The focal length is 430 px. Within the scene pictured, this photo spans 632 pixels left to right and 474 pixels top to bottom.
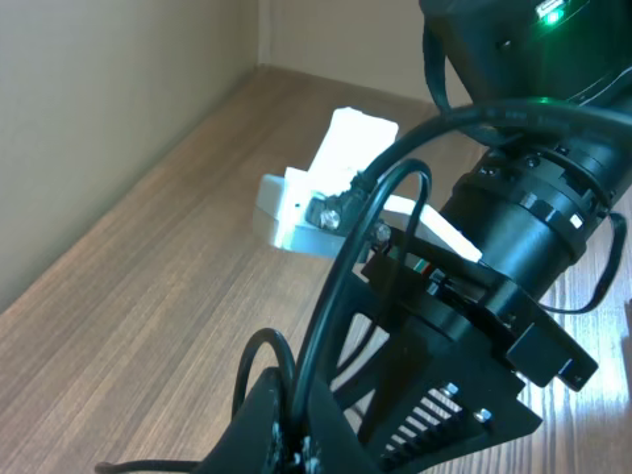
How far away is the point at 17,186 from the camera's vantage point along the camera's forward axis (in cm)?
47.9

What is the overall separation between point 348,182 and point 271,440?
0.103 metres

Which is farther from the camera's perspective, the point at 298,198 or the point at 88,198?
the point at 88,198

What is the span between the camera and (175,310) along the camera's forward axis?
51.8 cm

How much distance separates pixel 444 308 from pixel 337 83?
2.833 ft

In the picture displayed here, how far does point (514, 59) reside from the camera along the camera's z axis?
0.146 metres

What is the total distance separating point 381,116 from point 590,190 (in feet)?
2.349

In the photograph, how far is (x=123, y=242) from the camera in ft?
1.914

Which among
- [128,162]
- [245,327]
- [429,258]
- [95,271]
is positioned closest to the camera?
[429,258]

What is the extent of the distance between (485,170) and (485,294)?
6.7cm

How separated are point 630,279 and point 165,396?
0.634 m

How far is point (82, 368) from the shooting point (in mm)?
458

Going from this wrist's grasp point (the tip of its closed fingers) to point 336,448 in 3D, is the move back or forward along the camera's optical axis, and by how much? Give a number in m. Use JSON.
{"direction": "back", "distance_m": 0.035}

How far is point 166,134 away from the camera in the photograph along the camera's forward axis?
2.385ft

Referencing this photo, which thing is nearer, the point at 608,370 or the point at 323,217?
the point at 323,217

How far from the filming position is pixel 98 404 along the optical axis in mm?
432

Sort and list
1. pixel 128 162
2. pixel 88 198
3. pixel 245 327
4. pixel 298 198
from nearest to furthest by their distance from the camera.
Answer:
pixel 298 198 < pixel 245 327 < pixel 88 198 < pixel 128 162

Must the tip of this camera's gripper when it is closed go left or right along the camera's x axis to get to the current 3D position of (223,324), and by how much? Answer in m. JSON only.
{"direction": "left", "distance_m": 0.107}

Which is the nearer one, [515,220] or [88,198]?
[515,220]

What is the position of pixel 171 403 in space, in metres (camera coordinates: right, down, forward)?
(-0.152, 0.176, 0.441)

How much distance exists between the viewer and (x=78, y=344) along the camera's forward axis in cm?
47.5

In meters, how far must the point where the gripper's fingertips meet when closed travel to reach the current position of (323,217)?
0.069

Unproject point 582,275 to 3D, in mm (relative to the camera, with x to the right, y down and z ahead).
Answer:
(373, 55, 613)

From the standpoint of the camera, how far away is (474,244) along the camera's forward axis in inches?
7.07

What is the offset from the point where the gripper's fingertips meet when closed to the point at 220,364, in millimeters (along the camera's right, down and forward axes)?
(-103, 109, 381)

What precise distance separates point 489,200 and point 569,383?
78 millimetres

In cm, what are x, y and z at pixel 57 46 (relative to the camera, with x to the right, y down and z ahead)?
(-29.7, -21.8, 47.2)
